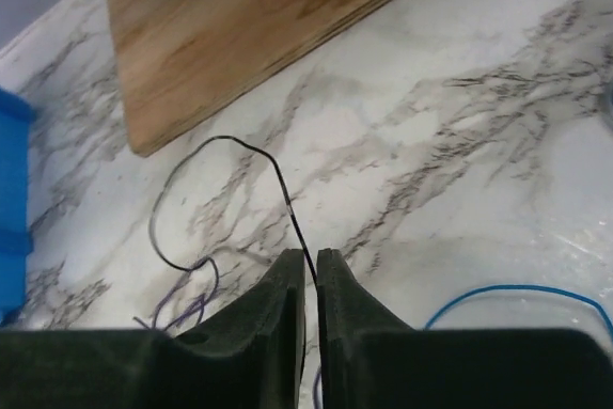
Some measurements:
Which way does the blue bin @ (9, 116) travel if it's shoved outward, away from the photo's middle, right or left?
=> Left.
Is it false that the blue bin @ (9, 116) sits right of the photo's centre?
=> Yes.
